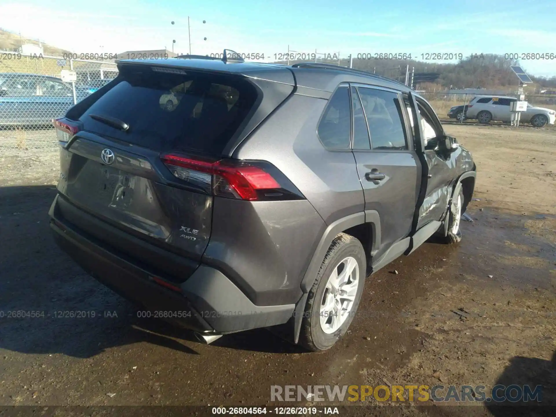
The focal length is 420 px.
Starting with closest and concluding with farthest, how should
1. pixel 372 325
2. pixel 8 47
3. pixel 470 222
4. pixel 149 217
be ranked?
1. pixel 149 217
2. pixel 372 325
3. pixel 470 222
4. pixel 8 47

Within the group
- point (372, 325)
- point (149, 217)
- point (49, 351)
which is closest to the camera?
point (149, 217)

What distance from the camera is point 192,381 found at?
2.63 meters

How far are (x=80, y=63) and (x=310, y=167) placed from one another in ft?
48.0

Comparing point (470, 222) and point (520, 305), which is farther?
point (470, 222)

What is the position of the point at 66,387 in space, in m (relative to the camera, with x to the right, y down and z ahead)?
(-1.28, 1.08, 2.52)

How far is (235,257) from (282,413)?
1019 millimetres

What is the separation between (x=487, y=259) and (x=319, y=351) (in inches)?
116

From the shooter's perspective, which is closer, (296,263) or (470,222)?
(296,263)

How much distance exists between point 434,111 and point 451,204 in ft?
3.68

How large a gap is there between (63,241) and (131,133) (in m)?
1.01

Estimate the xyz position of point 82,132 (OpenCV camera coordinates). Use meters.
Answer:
(-1.27, -0.49, 2.69)

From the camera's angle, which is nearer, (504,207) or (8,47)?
(504,207)

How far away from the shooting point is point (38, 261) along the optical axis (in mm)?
4082

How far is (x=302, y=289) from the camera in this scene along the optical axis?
2508mm

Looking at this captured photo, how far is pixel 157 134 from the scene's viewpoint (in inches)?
93.1

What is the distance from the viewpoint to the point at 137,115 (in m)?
2.54

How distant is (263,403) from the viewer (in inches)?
98.5

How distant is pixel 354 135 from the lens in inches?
119

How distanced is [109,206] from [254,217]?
0.97 meters

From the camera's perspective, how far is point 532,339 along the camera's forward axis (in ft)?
10.9

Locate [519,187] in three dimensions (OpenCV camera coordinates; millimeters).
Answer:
(5012, -436, 8633)

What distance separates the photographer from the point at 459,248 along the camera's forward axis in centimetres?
521
